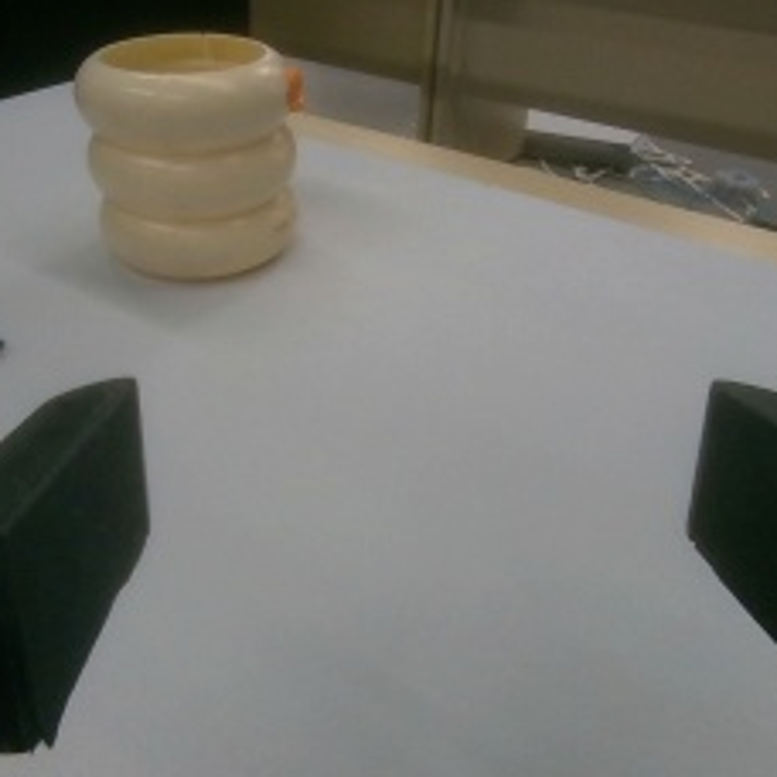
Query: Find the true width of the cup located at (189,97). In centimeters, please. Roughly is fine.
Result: 10 cm
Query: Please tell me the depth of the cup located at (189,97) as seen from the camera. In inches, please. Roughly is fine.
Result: 12 in
